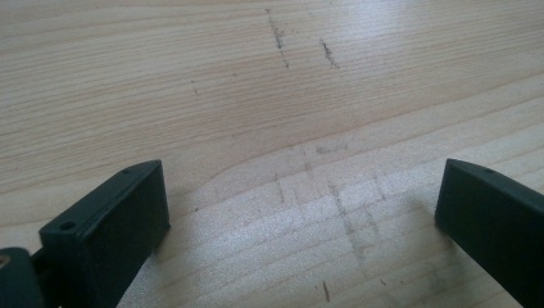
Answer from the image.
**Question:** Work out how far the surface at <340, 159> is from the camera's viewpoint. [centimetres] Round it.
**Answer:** 11 centimetres.

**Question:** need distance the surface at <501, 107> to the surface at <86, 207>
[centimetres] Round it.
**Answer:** 15 centimetres.

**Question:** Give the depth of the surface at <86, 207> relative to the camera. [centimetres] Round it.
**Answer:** 6 centimetres.

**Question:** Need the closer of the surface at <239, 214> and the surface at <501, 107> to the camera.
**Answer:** The surface at <239, 214>.

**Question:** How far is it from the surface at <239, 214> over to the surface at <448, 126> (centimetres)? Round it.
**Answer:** 9 centimetres.

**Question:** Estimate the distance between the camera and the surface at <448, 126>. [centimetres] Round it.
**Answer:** 11 centimetres.

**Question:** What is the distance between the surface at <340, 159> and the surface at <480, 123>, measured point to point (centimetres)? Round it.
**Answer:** 6 centimetres.

